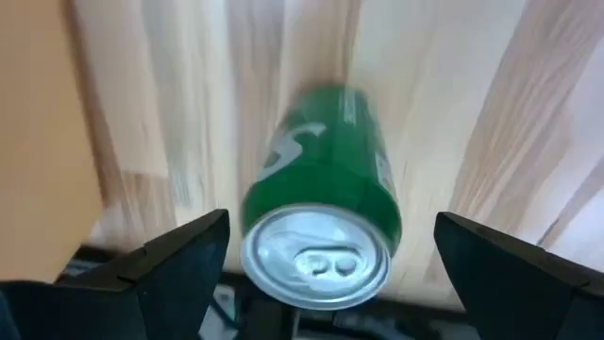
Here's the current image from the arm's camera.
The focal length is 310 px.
1. How big is the sideways gap from the hand to the green can near <322, 215>, and which way? Tell me briefly.
Probably 0.4 cm left.
